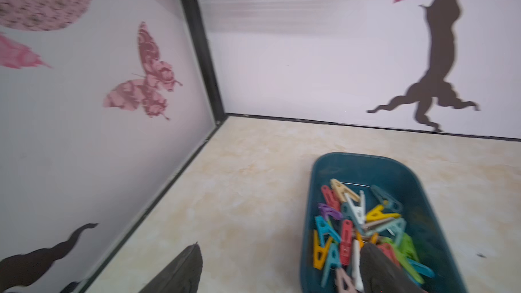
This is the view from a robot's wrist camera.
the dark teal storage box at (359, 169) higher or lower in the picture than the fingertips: higher
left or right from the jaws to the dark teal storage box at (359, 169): right
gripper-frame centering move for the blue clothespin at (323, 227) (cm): 7.1 right, 13.9 down
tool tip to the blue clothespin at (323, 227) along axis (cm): 14.3
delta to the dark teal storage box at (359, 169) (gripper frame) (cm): 15.5 right, 10.4 down, 23.8 forward
